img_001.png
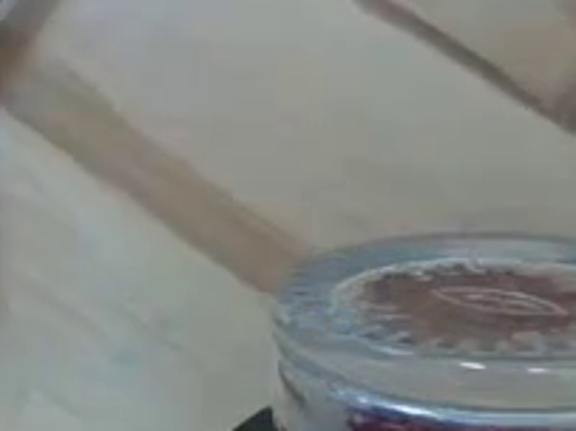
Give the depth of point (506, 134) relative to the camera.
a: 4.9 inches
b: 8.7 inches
a
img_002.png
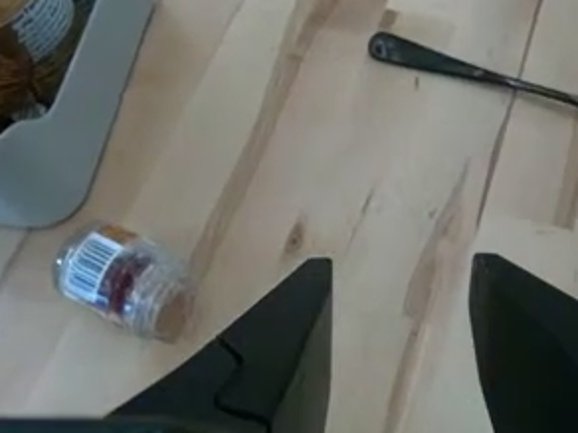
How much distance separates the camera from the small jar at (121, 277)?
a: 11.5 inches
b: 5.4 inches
a
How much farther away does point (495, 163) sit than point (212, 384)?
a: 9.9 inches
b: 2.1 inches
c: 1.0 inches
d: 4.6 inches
a
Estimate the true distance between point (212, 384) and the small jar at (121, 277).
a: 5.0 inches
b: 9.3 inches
b
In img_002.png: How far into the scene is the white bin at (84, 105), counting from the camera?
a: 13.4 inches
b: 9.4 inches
a
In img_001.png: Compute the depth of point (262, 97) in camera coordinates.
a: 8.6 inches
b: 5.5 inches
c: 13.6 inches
b
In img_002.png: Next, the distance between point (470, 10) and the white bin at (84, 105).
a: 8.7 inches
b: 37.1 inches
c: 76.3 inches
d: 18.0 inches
a
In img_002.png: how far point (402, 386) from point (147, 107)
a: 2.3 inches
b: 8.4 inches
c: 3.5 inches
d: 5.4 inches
b
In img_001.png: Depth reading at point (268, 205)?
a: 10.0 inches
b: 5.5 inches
b
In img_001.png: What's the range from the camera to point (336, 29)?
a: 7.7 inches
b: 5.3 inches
b
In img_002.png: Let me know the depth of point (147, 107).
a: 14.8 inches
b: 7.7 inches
a
